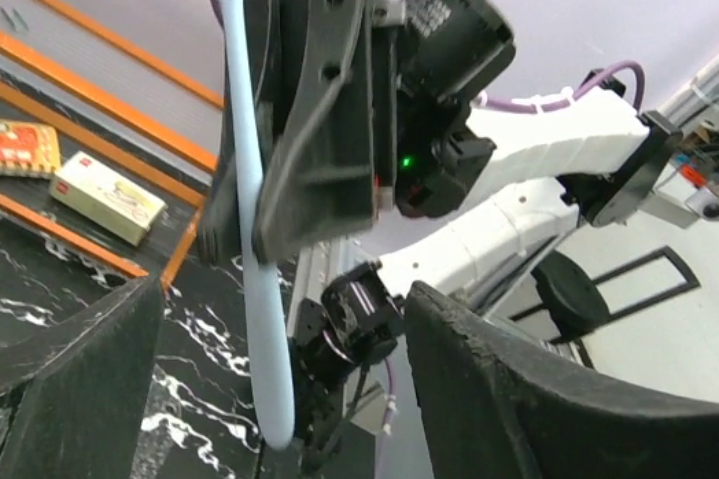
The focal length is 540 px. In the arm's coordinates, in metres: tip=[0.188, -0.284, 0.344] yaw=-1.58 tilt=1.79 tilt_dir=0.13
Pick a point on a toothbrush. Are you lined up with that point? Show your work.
Toothbrush: at (264, 304)
Where the gripper would land if lowered vertically: below the picture
Error right in the picture ~ 0.005 m
Error up in the picture ~ 0.014 m
Picture right, in the arm's axes = (cos(yaw), sin(yaw)) = (cos(-1.58), sin(-1.58)) = (-0.009, -1.000)
Picture up, in the arm's axes = (-sin(yaw), cos(yaw)) = (1.000, -0.009)
Move = error right * picture right + error up * picture up = 0.005 * (-0.009, -1.000) + 0.014 * (1.000, -0.009) = (0.014, -0.005) m
Target = tip + move = (0.188, -0.284) + (0.014, -0.005) = (0.202, -0.289) m
Length of the move = sqrt(0.014**2 + (-0.005)**2) = 0.015 m
Lined up (within 0.02 m)? 0.015 < 0.02, so yes
